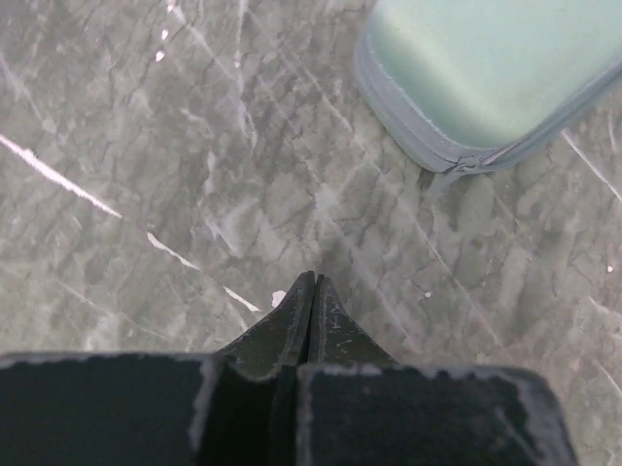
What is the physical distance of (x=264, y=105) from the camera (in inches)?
7.30

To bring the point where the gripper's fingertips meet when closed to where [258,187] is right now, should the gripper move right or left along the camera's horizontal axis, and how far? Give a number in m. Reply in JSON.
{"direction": "left", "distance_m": 0.025}

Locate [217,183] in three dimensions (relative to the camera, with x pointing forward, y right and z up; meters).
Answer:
(0.182, -0.040, 0.021)

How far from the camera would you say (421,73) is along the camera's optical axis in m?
0.132

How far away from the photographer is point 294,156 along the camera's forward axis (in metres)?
0.181

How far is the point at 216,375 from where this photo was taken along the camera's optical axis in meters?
0.035

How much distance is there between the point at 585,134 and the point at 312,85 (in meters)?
0.120

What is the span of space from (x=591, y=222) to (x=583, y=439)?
0.086m

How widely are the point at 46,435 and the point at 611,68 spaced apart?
0.162 meters

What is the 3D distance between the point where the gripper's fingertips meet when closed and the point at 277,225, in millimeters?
39

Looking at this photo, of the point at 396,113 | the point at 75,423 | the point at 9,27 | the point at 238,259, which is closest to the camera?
the point at 75,423

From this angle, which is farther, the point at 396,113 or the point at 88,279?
the point at 88,279

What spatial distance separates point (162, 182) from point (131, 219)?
21 millimetres

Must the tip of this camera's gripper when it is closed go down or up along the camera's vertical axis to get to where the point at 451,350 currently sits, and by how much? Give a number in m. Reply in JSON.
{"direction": "down", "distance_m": 0.029}

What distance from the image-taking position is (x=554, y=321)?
0.533 feet

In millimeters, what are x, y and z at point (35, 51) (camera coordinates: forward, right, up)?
(197, -125, 83)

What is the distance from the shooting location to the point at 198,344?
17.2cm

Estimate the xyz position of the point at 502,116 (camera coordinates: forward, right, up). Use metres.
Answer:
(0.128, 0.060, 0.037)

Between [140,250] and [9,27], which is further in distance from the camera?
[9,27]

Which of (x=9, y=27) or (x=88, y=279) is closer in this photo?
(x=88, y=279)

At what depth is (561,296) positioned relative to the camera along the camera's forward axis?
0.164 m

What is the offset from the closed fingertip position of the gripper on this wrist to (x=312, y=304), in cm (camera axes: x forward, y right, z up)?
(-3.8, -0.2, -0.1)

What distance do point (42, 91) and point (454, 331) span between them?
8.17 inches

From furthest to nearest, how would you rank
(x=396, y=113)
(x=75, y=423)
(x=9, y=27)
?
(x=9, y=27)
(x=396, y=113)
(x=75, y=423)

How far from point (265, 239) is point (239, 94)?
6.6 centimetres

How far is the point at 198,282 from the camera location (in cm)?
17.6

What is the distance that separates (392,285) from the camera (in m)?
0.170
